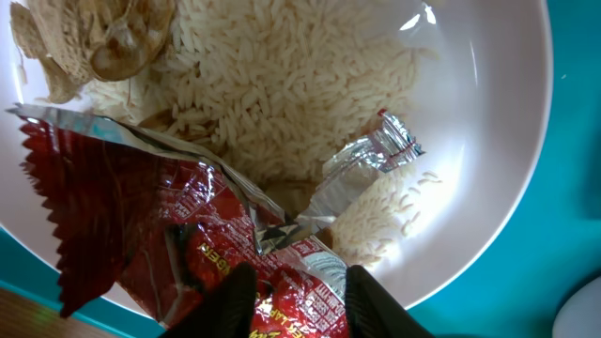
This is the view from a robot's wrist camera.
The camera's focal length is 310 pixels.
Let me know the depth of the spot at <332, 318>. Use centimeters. 11.6
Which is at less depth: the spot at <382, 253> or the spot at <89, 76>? spot at <89, 76>
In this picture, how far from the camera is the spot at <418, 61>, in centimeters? 9.0
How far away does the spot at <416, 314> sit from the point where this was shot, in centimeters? 16.6
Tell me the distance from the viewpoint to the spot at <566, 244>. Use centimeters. 13.3
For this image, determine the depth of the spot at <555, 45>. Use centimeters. 9.1
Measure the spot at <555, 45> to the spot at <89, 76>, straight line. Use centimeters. 14.1
